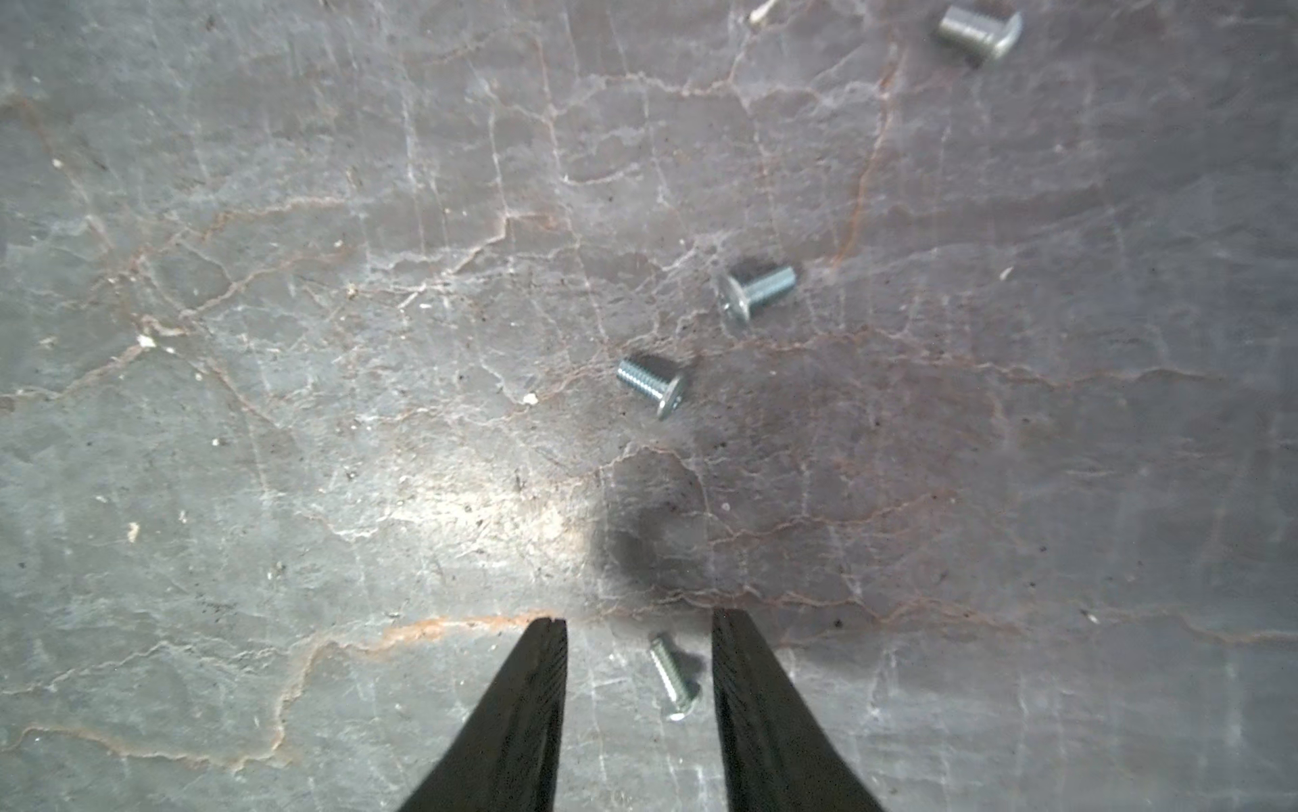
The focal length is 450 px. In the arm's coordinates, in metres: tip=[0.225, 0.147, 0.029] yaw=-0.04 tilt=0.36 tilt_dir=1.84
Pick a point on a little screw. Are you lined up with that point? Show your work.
Little screw: pixel (682, 695)
Going straight down, the gripper lands at: (652, 592)
Gap right in the image ≈ 0.009 m
Gap up in the image ≈ -0.026 m
Image right, in the arm's axes = (cos(yaw), sin(yaw)) = (cos(-0.04), sin(-0.04)) = (0.999, -0.040)
Image up, in the arm's axes = (-sin(yaw), cos(yaw)) = (0.040, 0.999)
Move = gap right × image right + gap up × image up = 0.009 × (0.999, -0.040) + (-0.026) × (0.040, 0.999) = (0.008, -0.026) m
Target = tip + move = (0.225, 0.147) + (0.008, -0.026) = (0.233, 0.121) m
Length of the move = √(0.008² + (-0.026)²) = 0.027 m
Lined up (within 0.02 m)? 0.027 ≥ 0.02, so no
